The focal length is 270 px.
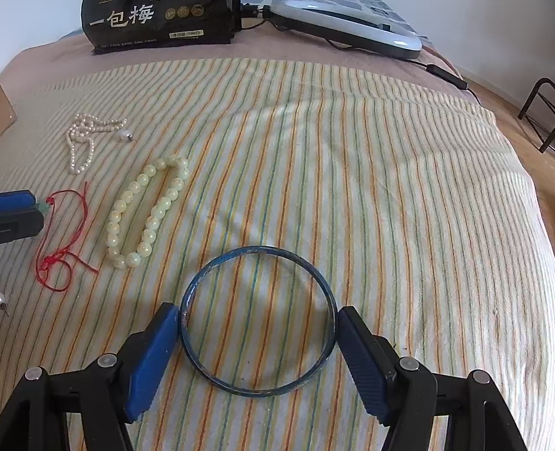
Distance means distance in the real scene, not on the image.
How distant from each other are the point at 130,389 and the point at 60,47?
0.66 metres

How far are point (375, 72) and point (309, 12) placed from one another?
0.13 m

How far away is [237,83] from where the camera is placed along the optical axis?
0.22m

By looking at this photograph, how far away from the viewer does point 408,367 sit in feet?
0.22

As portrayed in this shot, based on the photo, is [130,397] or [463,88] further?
[463,88]

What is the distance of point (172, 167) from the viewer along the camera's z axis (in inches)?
6.28

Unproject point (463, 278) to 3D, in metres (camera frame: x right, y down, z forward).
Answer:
(0.115, 0.031, 0.137)

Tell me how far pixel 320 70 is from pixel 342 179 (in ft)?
0.49

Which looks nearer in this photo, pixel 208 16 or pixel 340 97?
pixel 340 97

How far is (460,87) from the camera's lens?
0.30m

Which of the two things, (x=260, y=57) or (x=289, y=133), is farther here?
(x=260, y=57)

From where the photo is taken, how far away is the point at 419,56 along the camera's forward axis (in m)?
0.33

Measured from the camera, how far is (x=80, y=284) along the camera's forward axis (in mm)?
116

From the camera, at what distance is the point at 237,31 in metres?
0.32

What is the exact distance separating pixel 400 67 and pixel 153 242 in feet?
1.17

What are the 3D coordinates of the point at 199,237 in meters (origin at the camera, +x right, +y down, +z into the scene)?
(-0.040, 0.006, 0.137)

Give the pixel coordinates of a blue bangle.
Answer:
(259,250)

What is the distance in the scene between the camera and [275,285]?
5.01 inches
